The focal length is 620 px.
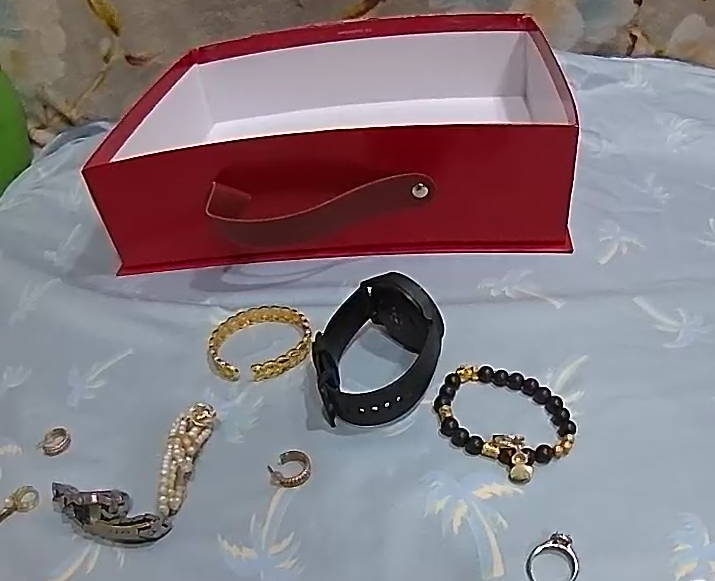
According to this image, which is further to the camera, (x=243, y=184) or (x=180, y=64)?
(x=180, y=64)

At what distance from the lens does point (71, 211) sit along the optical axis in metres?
0.556

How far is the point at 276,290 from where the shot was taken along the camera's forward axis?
39.3 cm

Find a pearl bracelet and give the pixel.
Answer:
(183, 458)

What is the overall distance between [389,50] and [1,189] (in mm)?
483

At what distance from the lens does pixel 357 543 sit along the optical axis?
9.27 inches

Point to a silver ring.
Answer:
[553,560]

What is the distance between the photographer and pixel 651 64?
0.586 meters

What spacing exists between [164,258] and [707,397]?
1.196ft

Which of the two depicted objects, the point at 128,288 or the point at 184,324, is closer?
the point at 184,324

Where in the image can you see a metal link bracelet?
(108,515)

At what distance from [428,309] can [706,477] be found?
0.506 feet

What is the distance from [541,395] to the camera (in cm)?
28.5

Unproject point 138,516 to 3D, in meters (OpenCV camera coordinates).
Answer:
(-0.099, 0.095, 0.248)

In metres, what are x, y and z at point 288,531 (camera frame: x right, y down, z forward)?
(-0.030, 0.099, 0.244)

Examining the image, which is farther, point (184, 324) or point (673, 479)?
point (184, 324)

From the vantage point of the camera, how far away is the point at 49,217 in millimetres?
556

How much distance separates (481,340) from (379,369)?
0.190 feet

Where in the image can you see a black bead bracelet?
(505,420)

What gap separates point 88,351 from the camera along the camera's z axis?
1.216 ft

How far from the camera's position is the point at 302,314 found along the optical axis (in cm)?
35.5

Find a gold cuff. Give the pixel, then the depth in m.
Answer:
[260, 345], 0.349 m

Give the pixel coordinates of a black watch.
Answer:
[380,365]
